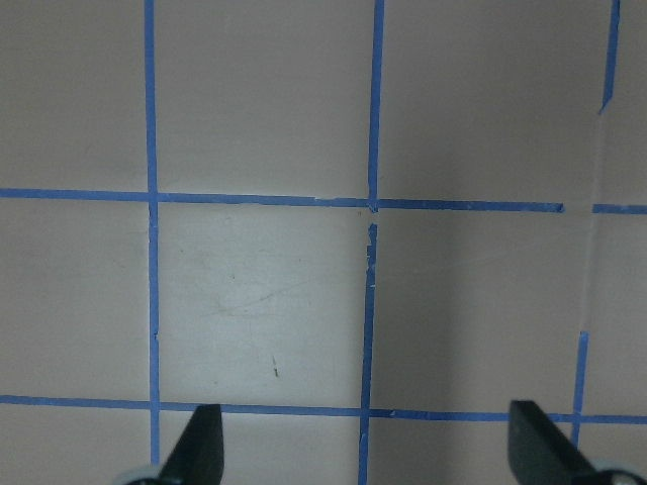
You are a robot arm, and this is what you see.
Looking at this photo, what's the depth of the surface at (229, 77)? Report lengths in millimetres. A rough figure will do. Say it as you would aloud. Four hundred ninety-three millimetres
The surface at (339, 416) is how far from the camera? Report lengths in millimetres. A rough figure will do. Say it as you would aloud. Five hundred thirty-six millimetres
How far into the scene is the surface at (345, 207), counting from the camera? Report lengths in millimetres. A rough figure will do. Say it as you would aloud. Five hundred seven millimetres
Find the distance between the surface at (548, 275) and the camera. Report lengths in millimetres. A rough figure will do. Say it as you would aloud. Five hundred twelve millimetres
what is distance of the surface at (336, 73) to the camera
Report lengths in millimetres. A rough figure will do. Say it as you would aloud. Four hundred ninety millimetres
